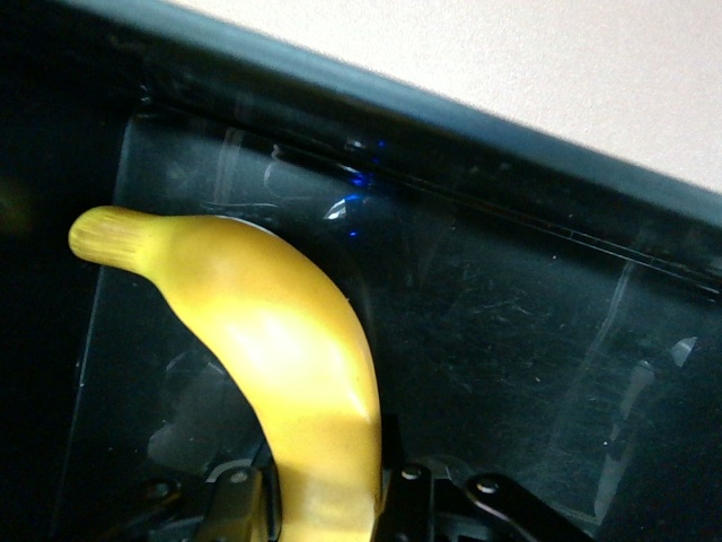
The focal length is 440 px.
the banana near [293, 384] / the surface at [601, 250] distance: 11.7 cm
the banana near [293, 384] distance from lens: 11.5 cm
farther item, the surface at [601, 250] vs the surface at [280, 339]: The surface at [601, 250]
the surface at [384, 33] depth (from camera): 14.2 cm
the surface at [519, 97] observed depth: 14.6 cm
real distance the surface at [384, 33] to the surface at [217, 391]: 14.2 cm
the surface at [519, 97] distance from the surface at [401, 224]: 5.8 cm
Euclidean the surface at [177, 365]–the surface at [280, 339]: 7.7 cm
